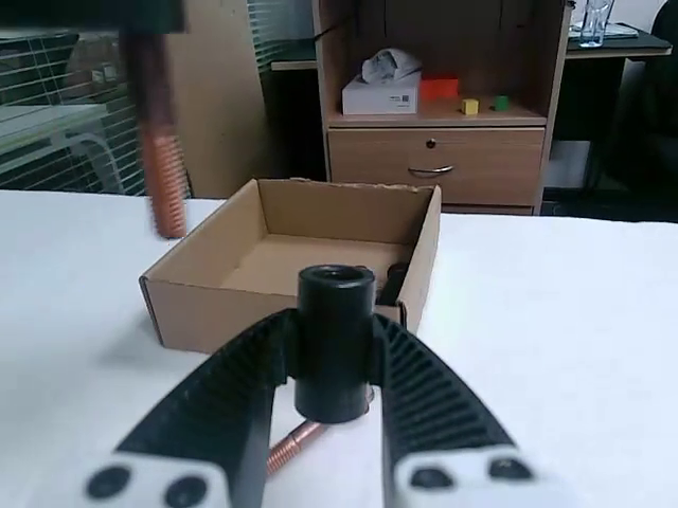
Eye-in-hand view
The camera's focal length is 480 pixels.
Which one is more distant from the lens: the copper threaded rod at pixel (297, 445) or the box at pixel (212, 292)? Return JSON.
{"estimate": "box"}
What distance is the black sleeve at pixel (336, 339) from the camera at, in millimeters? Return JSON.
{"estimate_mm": 121}
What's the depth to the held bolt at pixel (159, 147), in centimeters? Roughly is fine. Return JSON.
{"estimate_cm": 12}
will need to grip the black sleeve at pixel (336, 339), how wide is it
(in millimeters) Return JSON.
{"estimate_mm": 19}
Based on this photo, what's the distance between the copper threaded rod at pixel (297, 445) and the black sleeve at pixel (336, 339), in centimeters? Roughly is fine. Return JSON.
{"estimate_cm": 12}
